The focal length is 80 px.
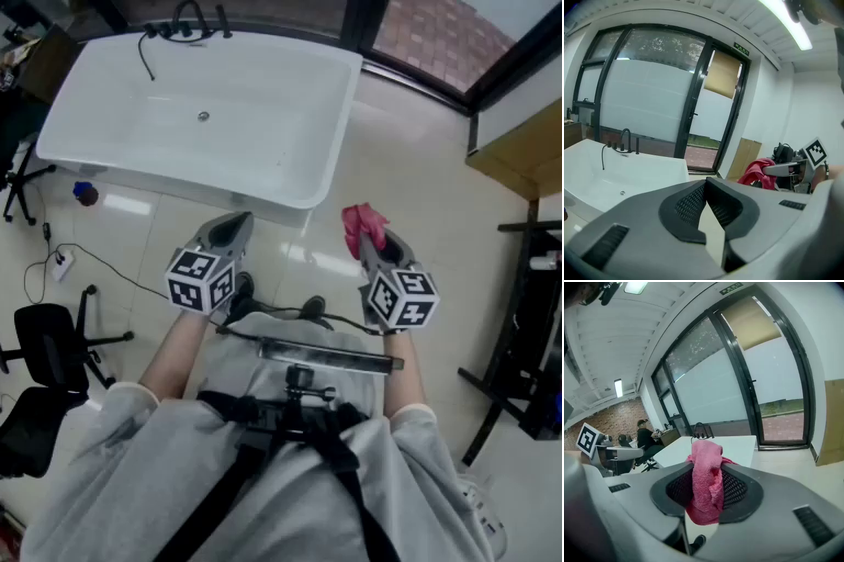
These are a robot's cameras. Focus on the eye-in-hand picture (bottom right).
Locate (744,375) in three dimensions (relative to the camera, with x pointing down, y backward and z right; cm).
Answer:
(-63.2, -94.1, 53.2)

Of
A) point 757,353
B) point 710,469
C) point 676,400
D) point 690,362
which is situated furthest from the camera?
point 676,400

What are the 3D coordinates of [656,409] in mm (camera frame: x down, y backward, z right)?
(-388, -2378, -1464)

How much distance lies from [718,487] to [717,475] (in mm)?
14

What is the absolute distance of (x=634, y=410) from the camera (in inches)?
105.80

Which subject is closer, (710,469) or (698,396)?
(710,469)

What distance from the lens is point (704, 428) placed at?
46.29 inches

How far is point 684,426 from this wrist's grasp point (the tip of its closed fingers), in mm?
2319

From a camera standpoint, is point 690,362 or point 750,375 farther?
point 690,362

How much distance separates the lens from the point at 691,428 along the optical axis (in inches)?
86.00

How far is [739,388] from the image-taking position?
1.087 meters

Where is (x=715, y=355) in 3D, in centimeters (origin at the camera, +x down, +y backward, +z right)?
(-102.4, -105.3, 16.4)

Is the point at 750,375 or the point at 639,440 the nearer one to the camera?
the point at 750,375

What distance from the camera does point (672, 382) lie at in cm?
186.5

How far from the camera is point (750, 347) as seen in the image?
73.5 cm

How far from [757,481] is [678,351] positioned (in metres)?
2.133

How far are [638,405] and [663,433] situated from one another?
2.227 metres

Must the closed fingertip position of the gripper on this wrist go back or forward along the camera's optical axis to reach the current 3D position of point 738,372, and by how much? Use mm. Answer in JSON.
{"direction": "forward", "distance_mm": 851}

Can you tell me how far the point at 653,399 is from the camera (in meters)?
2.326

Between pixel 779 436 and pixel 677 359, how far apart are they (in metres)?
2.404

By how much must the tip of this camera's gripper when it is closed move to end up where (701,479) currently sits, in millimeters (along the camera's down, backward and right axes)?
(14, 27, -7)

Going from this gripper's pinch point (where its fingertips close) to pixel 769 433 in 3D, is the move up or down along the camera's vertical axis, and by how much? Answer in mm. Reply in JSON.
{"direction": "down", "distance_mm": 144}

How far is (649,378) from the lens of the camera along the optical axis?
2.213 meters

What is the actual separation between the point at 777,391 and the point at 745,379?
1.509 ft

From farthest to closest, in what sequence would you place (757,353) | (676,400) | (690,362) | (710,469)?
(676,400), (690,362), (757,353), (710,469)

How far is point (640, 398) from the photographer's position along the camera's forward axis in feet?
9.425

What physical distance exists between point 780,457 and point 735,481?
1.327m
